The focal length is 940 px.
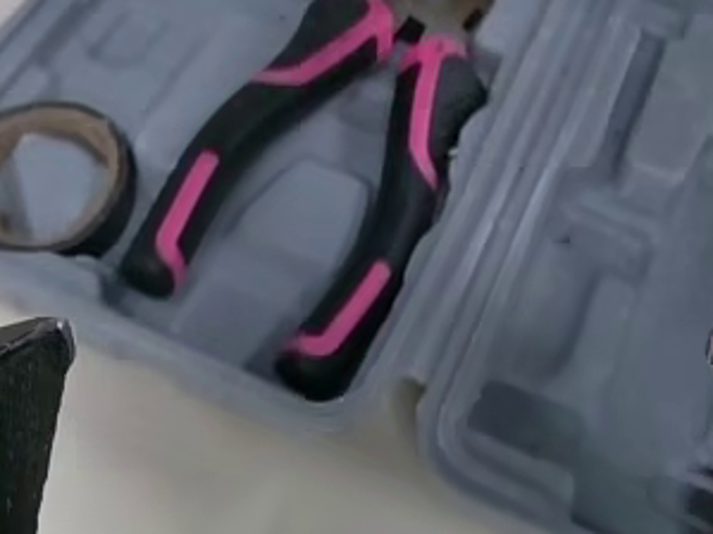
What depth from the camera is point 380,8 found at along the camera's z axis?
0.24 meters

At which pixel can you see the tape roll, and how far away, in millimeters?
(41,172), 219 millimeters

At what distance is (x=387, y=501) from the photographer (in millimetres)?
197

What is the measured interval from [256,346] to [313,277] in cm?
2.2

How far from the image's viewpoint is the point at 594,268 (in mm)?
225

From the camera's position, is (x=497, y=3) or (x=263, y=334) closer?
(x=263, y=334)

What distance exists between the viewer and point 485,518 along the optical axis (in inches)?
7.11

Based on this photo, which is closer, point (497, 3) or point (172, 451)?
point (172, 451)

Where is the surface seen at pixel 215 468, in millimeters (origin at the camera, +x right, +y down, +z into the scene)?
(-30, 43, 197)

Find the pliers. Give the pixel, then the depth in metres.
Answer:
[423,129], 0.228 metres

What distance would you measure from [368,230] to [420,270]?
0.02m

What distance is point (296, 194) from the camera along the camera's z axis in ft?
0.74

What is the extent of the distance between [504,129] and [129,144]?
0.301ft

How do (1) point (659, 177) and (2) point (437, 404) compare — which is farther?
(1) point (659, 177)

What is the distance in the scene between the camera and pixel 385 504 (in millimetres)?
197

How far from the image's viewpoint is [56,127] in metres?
0.22

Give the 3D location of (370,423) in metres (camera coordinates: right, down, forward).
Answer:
(0.003, 0.034, 0.205)

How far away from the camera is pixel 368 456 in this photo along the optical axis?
201 mm

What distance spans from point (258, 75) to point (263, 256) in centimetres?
4.9
